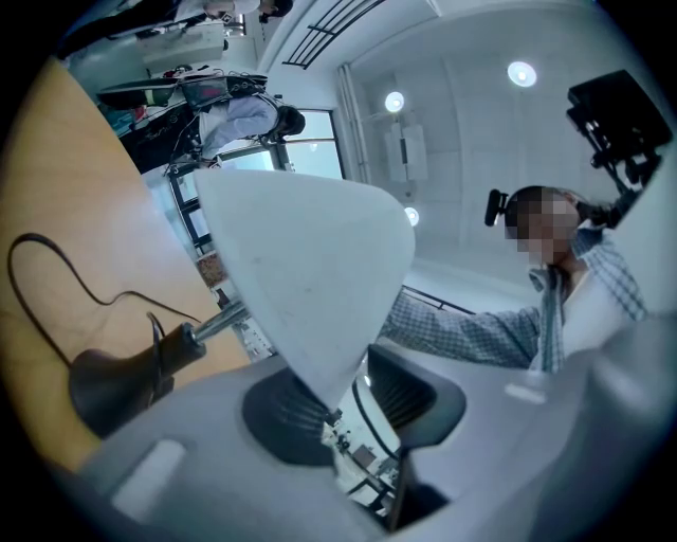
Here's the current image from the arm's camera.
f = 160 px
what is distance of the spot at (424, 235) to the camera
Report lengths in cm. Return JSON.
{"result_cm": 387.0}

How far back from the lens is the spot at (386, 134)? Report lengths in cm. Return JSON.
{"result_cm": 324.1}

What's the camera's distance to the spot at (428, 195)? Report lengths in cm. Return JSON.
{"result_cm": 335.1}

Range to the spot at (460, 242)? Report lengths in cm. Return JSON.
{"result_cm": 325.1}

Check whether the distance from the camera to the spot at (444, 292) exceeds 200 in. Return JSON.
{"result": false}

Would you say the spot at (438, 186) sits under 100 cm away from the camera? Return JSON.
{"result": false}

